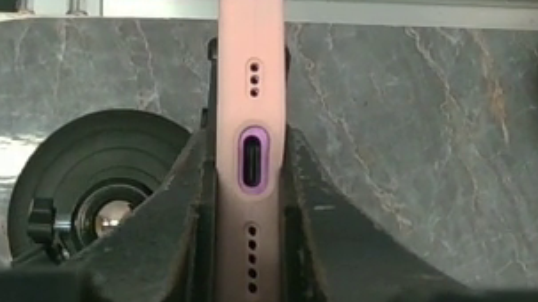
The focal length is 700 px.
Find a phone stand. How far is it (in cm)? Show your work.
Location: (96, 190)
Edge pixels: (10, 245), (159, 114)
Span in the image = sqrt((159 - 10)**2 + (245 - 114)**2) = 198 px
Real span ~ 9.9 cm
Depth = focal length * real span / span in the image = 700 * 9.9 / 198 = 35.0 cm
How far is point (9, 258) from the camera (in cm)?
35.2
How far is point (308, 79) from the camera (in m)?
0.402
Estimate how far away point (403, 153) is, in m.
0.405
